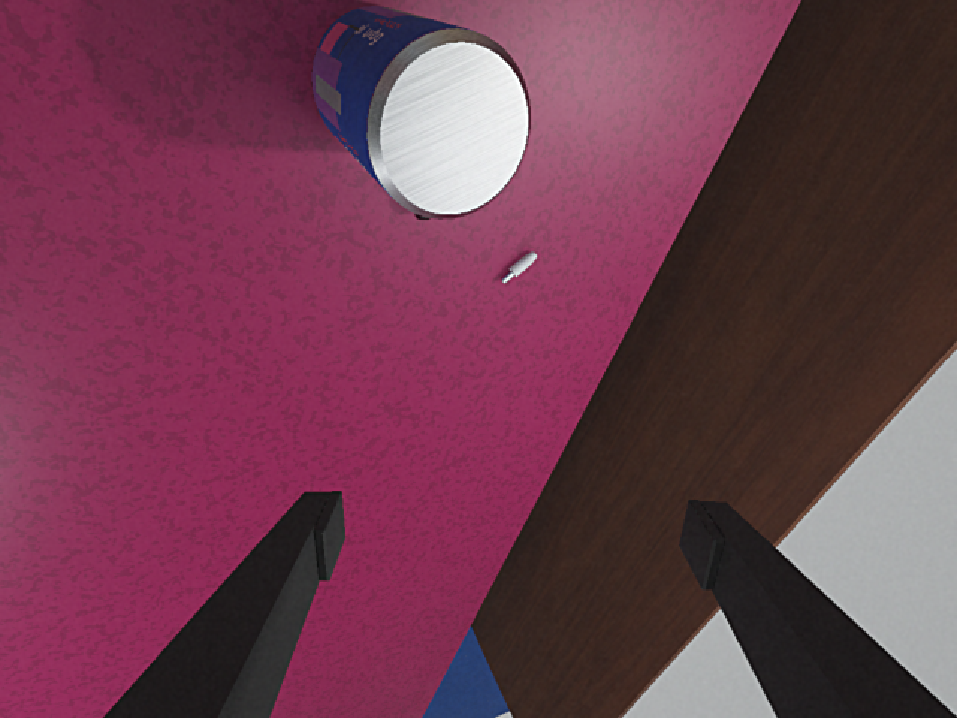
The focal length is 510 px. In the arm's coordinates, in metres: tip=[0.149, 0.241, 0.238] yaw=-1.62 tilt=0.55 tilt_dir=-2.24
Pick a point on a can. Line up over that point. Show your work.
Can: pixel (423, 108)
Going straight down, the gripper lands at: (300, 174)
Error right in the image ≈ 0.035 m
Error up in the image ≈ 0.055 m
Image right, in the arm's axes = (cos(yaw), sin(yaw)) = (cos(-1.62), sin(-1.62)) = (-0.049, -0.999)
Image up, in the arm's axes = (-sin(yaw), cos(yaw)) = (0.999, -0.049)
Move = error right × image right + error up × image up = 0.035 × (-0.049, -0.999) + 0.055 × (0.999, -0.049) = (0.053, -0.038) m
New position = tip + move = (0.149, 0.241) + (0.053, -0.038) = (0.202, 0.203) m
Distance to move = √(0.053² + (-0.038)²) = 0.065 m
Lined up to begin with (within 0.02 m)? 0.065 ≥ 0.02, so no
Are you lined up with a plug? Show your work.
Plug: pixel (519, 267)
Going straight down, the gripper lands at: (300, 174)
Error right in the image ≈ 0.149 m
Error up in the image ≈ -0.089 m
Image right, in the arm's axes = (cos(yaw), sin(yaw)) = (cos(-1.62), sin(-1.62)) = (-0.049, -0.999)
Image up, in the arm's axes = (-sin(yaw), cos(yaw)) = (0.999, -0.049)
Move = error right × image right + error up × image up = 0.149 × (-0.049, -0.999) + (-0.089) × (0.999, -0.049) = (-0.096, -0.144) m
New position = tip + move = (0.149, 0.241) + (-0.096, -0.144) = (0.053, 0.097) m
Distance to move = √((-0.096)² + (-0.144)²) = 0.173 m
Lined up (within 0.02 m)? 0.173 ≥ 0.02, so no
